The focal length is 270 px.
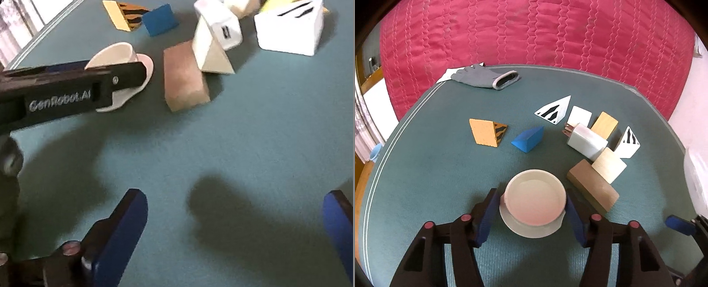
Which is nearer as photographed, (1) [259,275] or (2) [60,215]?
(1) [259,275]

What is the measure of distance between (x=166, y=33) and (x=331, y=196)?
0.705 feet

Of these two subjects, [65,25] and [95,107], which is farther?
[65,25]

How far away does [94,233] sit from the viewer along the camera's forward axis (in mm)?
86

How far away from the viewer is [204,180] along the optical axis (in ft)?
0.49

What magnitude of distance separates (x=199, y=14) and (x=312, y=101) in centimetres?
12.1

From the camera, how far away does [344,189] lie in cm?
11.7

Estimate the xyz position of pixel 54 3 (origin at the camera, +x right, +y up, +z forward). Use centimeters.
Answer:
(-89.4, 91.4, 157.7)

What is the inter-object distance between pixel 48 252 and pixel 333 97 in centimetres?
21.2

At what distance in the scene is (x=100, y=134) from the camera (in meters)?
0.20

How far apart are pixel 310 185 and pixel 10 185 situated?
0.578ft

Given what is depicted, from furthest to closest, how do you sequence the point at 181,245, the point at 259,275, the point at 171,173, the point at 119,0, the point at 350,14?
the point at 119,0
the point at 350,14
the point at 171,173
the point at 181,245
the point at 259,275

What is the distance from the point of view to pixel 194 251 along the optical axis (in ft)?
0.43

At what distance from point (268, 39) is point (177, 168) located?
0.11 meters

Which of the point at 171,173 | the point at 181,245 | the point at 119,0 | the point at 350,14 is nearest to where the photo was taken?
the point at 181,245

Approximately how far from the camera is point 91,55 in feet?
0.92

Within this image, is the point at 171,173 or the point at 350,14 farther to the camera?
the point at 350,14

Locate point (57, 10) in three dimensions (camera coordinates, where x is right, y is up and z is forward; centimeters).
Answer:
(-88.7, 88.4, 162.2)

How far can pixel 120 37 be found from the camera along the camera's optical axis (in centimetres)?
28.2

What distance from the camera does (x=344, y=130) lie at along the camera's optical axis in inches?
5.24

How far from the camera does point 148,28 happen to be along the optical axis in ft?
0.81

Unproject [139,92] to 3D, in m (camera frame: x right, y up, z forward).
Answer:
(-0.030, 0.040, 0.214)
